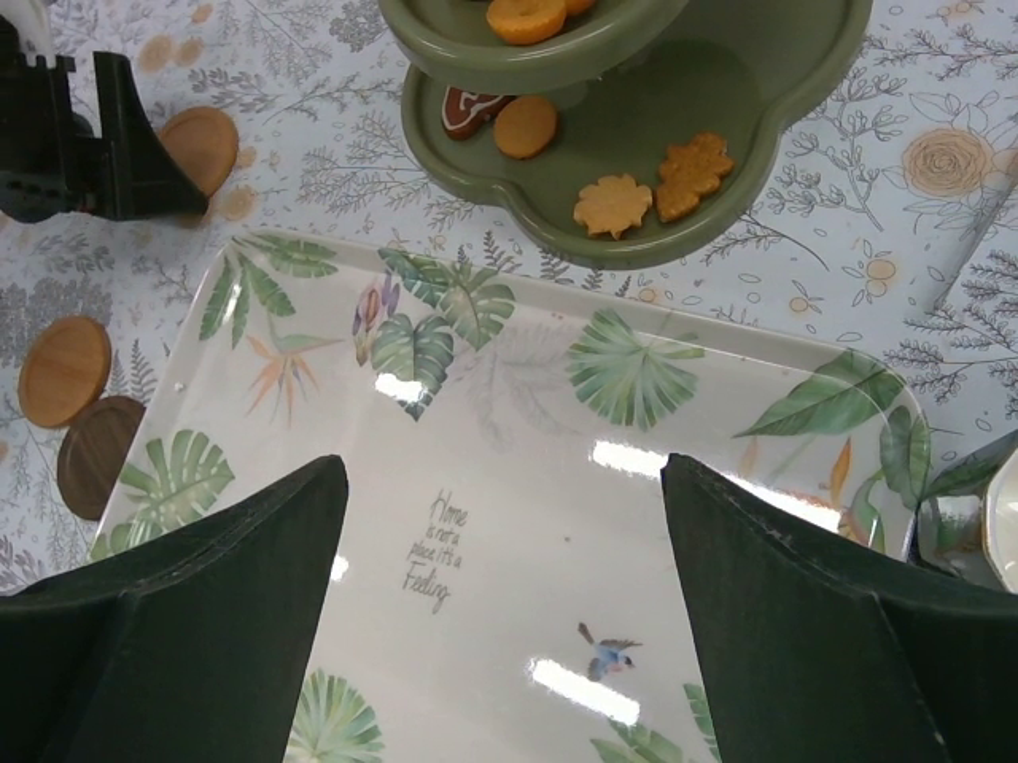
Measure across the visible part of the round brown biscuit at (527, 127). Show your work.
Physical size ≈ 4.0 cm
Edge pixels: (493, 127), (555, 127)
Apparent size = 555 − 493 = 62 px
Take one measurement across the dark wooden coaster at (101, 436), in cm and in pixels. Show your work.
Physical size ≈ 8.5 cm
Edge pixels: (70, 508), (116, 396)
Apparent size = √((116 − 70)² + (508 − 396)²) = 121 px
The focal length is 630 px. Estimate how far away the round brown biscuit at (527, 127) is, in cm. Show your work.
Distance from the camera = focal length × physical size ÷ apparent size = 630 × 4.0 ÷ 62 = 40.6 cm
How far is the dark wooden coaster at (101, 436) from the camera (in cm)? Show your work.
Distance from the camera = focal length × physical size ÷ apparent size = 630 × 8.5 ÷ 121 = 44.3 cm
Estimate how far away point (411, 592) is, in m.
0.34
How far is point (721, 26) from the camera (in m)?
0.37
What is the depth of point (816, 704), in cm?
7.6
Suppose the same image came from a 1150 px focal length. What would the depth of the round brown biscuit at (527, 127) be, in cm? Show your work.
Distance from the camera = focal length × physical size ÷ apparent size = 1150 × 4.0 ÷ 62 = 74.2 cm
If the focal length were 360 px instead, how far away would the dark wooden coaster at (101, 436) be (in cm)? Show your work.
Distance from the camera = focal length × physical size ÷ apparent size = 360 × 8.5 ÷ 121 = 25.3 cm
